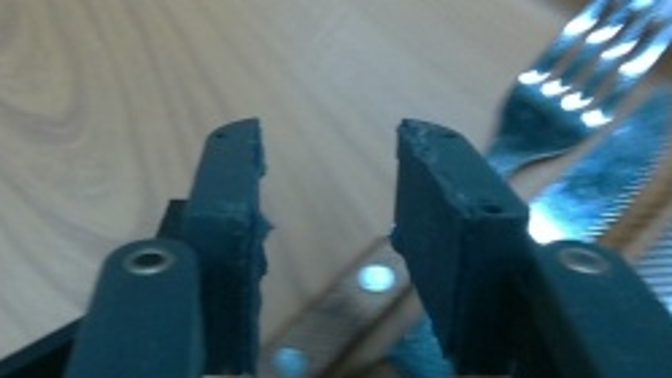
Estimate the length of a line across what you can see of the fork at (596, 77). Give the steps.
Actual size: about 2.5 cm
Edges: (556, 39), (622, 102)
Size in the image = sqrt((622 - 556)^2 + (102 - 39)^2) = 91 px
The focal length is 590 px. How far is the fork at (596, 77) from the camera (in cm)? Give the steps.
Distance from the camera = focal length * actual size / size in the image = 590 * 2.5 / 91 = 16.2 cm
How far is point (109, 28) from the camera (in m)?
0.194
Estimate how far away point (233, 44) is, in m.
0.185
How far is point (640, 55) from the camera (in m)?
0.160
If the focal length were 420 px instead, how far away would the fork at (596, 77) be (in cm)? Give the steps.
Distance from the camera = focal length * actual size / size in the image = 420 * 2.5 / 91 = 11.5 cm
